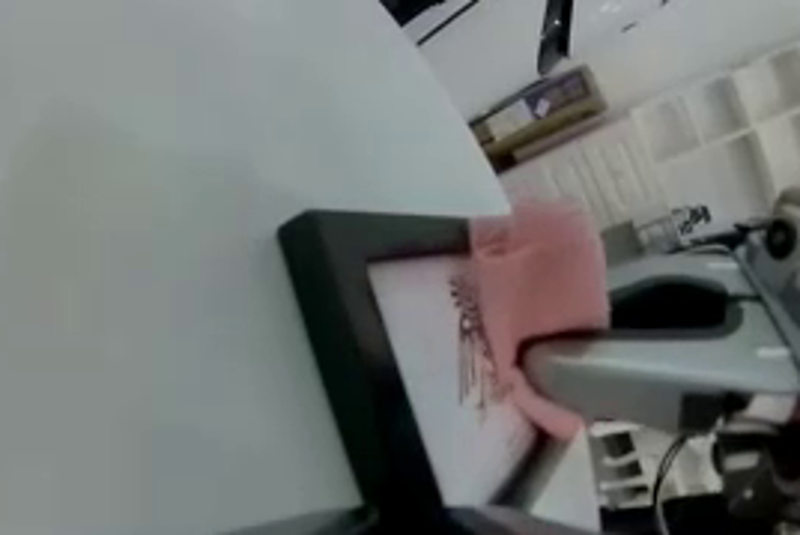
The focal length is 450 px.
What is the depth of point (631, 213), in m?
1.756
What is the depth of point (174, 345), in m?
0.090
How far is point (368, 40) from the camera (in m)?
0.204
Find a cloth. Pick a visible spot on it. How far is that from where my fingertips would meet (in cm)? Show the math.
Where the fingertips would meet: at (431, 492), depth ≈ 11.0 cm
Cloth: at (541, 258), depth ≈ 15.8 cm
Forward = object depth - fingertip depth = 15.8 - 11.0 = 4.8 cm
Right of the fingertips ≈ 4.3 cm
Down from the fingertips ≈ -6.3 cm
Straight-line distance = sqrt(forward^2 + right^2 + down^2) = sqrt(4.8^2 + 4.3^2 + (-6.3)^2) = 9.0 cm
